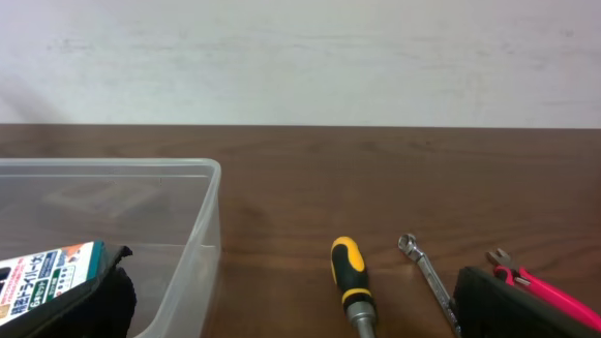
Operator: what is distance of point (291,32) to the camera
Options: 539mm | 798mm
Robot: 539mm
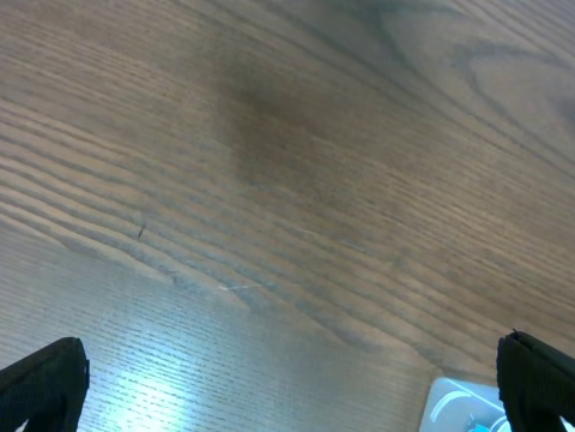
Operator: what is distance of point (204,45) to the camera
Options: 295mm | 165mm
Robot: 295mm
